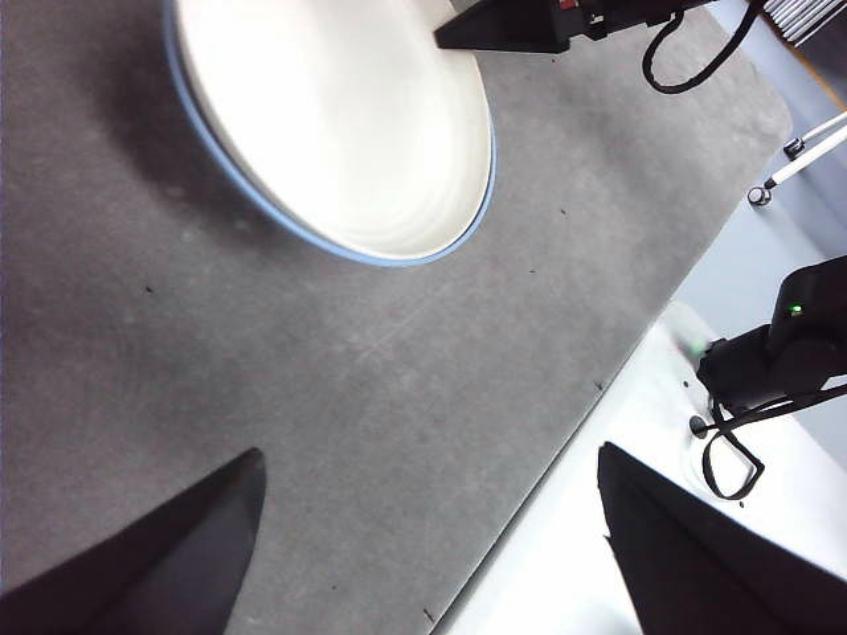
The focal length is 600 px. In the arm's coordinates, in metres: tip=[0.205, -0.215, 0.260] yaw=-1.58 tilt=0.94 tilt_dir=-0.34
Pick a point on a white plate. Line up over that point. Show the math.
White plate: pixel (351, 126)
Going straight down, the gripper lands at: (252, 581)
Error right in the image ≈ 0.007 m
Error up in the image ≈ 0.235 m
Image right, in the arm's axes = (cos(yaw), sin(yaw)) = (cos(-1.58), sin(-1.58)) = (-0.009, -1.000)
Image up, in the arm's axes = (-sin(yaw), cos(yaw)) = (1.000, -0.009)
Move = error right · image right + error up · image up = 0.007 · (-0.009, -1.000) + 0.235 · (1.000, -0.009) = (0.235, -0.009) m
Goal = tip + move = (0.205, -0.215) + (0.235, -0.009) = (0.440, -0.224) m
Distance to move = √(0.235² + (-0.009)²) = 0.235 m
Lined up already (within 0.02 m)? 0.235 ≥ 0.02, so no
